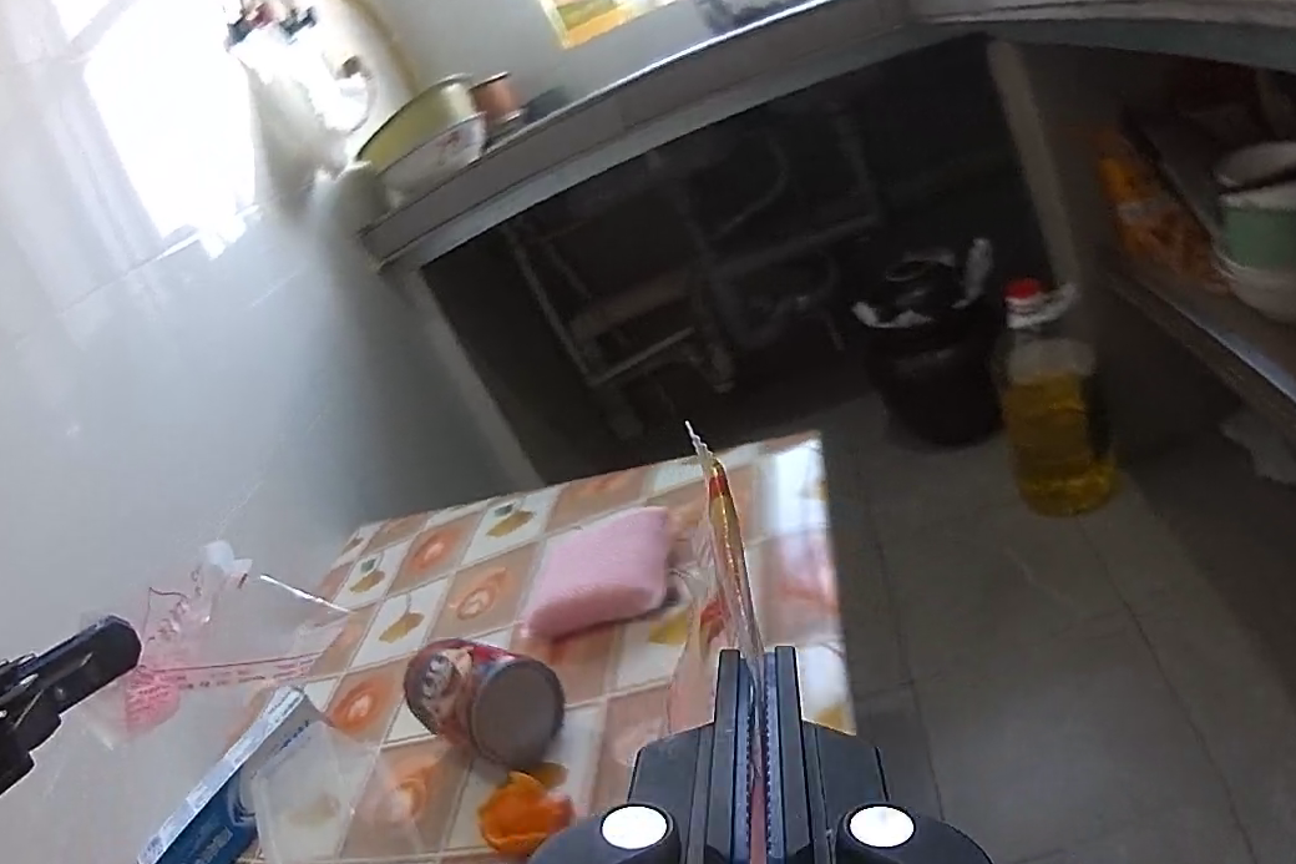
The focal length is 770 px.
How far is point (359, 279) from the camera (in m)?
1.089
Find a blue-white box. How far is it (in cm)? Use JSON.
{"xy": [231, 799], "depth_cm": 42.3}
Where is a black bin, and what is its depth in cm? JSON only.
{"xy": [935, 357], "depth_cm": 122.0}
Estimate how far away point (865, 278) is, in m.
1.465
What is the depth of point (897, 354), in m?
1.257
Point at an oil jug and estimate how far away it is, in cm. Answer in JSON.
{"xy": [1053, 407], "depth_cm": 102.6}
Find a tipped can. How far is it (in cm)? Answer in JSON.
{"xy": [486, 687], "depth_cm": 39.4}
